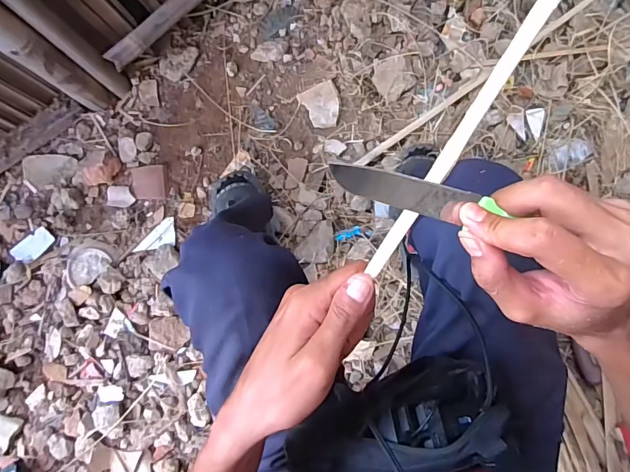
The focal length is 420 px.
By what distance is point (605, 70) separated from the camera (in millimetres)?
915

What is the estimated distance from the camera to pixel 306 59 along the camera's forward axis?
1.077 m

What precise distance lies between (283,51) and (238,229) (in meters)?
0.754

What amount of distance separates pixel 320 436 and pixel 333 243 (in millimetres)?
615

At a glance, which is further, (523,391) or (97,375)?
(97,375)

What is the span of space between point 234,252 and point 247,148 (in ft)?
2.268

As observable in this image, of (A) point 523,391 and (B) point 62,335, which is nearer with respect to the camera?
(A) point 523,391

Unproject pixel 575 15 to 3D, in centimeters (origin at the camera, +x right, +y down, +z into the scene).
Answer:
(60.8, -51.5, 93.9)

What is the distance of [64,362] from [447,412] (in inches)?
38.77

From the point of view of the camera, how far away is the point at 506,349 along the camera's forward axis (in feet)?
1.497

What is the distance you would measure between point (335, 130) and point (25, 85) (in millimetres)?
735

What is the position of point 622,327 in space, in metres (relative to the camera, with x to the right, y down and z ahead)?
(0.202, 0.060, 0.263)

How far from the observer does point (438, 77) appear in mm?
995

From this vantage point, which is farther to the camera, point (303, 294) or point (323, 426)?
point (323, 426)

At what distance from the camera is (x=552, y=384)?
1.756 feet

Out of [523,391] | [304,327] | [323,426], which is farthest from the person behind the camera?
[523,391]

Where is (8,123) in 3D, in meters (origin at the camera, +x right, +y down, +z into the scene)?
(-0.755, -0.280, 1.121)

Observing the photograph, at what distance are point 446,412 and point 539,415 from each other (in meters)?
0.159

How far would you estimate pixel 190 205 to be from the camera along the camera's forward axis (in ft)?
3.511

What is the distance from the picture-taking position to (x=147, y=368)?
1032 millimetres

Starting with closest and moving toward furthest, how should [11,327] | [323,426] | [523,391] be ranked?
[323,426], [523,391], [11,327]

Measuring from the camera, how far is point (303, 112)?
1.068 m

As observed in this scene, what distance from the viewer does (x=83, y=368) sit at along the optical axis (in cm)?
106.9
